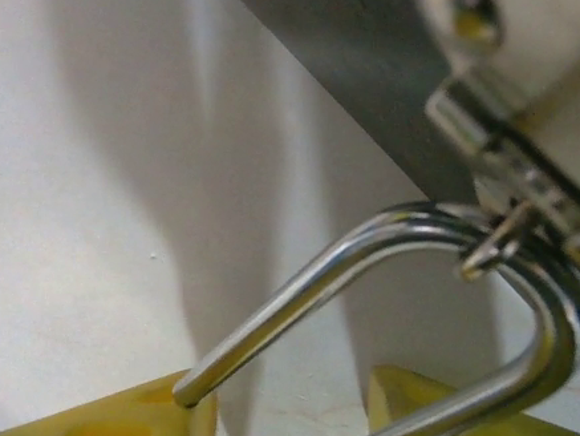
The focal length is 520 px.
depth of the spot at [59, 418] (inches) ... 3
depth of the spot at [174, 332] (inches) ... 4
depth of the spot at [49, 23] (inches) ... 5
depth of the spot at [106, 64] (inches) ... 5
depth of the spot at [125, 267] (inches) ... 4
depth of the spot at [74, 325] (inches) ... 4
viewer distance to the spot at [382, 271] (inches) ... 4
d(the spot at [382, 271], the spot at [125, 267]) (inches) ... 2
